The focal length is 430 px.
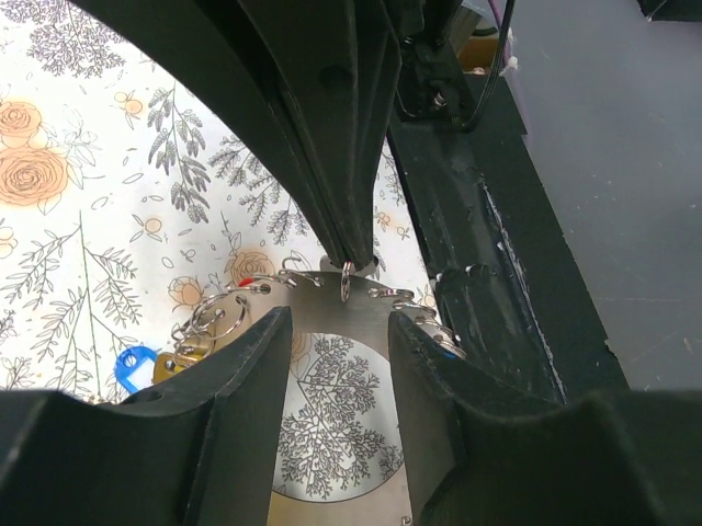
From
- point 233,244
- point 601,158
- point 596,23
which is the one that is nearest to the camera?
point 233,244

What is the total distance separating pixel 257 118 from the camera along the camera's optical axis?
11.0cm

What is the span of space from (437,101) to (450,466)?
0.33 metres

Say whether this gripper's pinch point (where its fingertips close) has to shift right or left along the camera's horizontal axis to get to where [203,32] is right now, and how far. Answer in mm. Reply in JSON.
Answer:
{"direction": "left", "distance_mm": 27}

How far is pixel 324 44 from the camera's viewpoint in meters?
0.09

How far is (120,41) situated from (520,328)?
343 mm

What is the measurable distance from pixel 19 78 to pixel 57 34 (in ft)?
0.15

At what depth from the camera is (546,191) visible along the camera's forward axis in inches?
13.63

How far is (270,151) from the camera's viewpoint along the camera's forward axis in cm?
12.0

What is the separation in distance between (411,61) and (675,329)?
295mm

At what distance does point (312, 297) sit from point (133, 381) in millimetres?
115

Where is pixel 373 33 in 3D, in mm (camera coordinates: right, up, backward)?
(9, 69, -126)

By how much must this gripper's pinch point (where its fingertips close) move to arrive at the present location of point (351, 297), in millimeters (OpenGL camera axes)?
(5, 6, -26)

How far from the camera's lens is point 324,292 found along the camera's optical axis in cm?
17.6

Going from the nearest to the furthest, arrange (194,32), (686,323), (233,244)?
(194,32), (233,244), (686,323)

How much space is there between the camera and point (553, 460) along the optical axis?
0.04 meters

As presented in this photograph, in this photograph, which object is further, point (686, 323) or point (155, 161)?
point (686, 323)

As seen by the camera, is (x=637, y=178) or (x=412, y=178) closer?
(x=412, y=178)

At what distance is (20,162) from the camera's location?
0.25 m

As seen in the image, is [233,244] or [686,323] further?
[686,323]

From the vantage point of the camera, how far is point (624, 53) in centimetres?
45.1

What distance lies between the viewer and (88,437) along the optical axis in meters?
0.04

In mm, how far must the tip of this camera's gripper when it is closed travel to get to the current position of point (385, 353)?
45

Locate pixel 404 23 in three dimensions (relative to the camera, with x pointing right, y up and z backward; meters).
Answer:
(0.020, 0.080, -0.140)

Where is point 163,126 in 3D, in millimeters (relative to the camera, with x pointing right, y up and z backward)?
(-118, 93, -282)

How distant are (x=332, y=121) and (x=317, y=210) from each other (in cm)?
3.5

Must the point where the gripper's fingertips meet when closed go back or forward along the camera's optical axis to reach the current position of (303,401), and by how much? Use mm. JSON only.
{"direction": "forward", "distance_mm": 89}
